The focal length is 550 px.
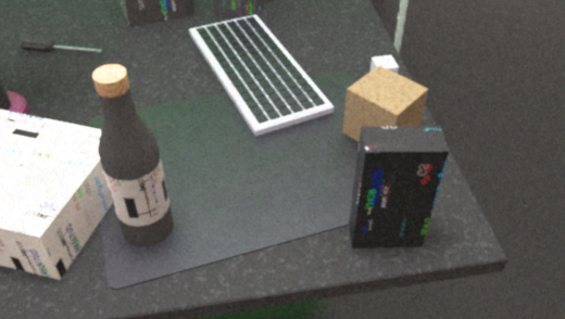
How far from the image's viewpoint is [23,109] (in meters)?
0.806

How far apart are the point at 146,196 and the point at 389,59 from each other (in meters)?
0.478

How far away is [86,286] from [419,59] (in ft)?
6.402

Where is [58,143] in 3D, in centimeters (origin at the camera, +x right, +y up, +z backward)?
(-26.8, 2.0, -68.4)

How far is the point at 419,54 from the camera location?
2.343m

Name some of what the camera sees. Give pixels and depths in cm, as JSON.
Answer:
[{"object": "keyboard", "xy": [260, 74], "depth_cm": 89.1}]

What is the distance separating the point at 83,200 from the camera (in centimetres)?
65.1

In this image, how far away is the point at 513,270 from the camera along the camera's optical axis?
5.122 feet

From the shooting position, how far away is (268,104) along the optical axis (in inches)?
32.90

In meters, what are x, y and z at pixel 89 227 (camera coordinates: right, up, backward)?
(-0.227, -0.080, -0.679)

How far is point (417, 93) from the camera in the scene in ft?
2.458

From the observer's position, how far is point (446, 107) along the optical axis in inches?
82.06

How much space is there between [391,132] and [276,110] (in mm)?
291

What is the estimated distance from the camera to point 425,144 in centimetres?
55.9
